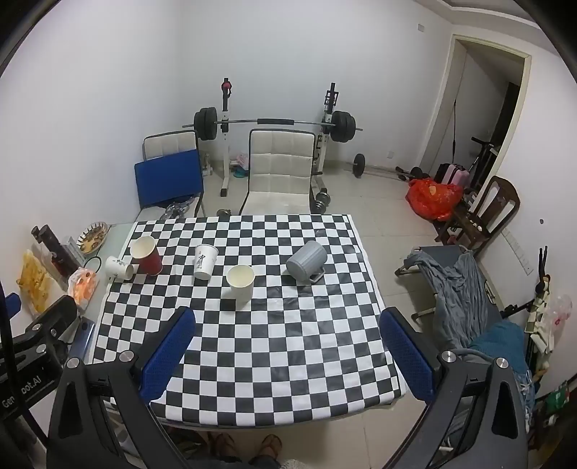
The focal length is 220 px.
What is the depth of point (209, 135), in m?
1.784
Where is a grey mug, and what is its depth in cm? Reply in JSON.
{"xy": [305, 264], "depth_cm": 61.4}
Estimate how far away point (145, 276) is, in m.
0.611
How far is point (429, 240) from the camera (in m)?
1.919
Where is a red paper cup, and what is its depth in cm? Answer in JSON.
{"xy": [145, 254], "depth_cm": 56.1}
